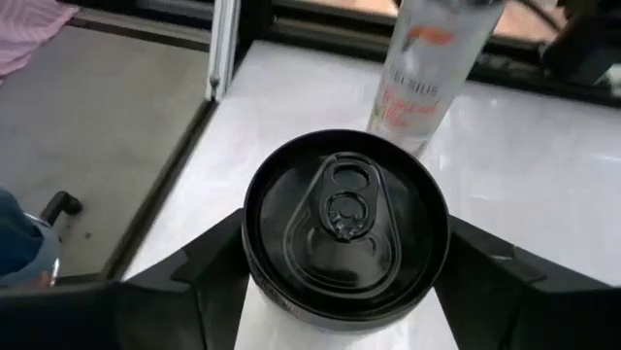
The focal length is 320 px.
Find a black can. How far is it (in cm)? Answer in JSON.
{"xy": [347, 232], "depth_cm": 8.2}
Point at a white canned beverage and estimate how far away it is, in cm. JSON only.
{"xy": [442, 27], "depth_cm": 17.7}
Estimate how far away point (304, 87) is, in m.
0.35
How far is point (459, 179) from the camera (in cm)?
29.2
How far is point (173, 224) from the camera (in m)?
0.27
